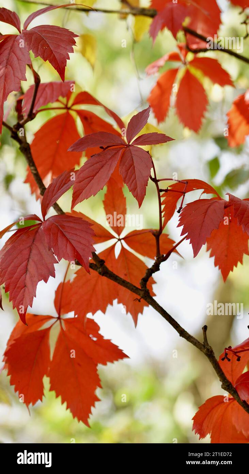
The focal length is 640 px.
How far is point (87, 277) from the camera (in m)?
0.611
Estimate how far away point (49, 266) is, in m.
0.520
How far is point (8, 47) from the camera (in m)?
0.532
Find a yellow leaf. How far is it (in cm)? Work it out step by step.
Position in the image: (87, 47)
Edge pixels: (83, 34), (93, 67)
Apparent size = √((93 - 83)² + (67 - 34)²) = 34 px
True size ≈ 4.5 cm
Depth = focal length · true size / apparent size = 640 · 4.5 / 34 = 84.7 cm
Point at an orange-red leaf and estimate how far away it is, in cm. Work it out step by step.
Position in the image: (54, 148)
Edge pixels: (32, 189), (66, 112)
Apparent size = √((66 - 32)² + (189 - 112)²) = 84 px
True size ≈ 9.4 cm
Depth = focal length · true size / apparent size = 640 · 9.4 / 84 = 71.6 cm
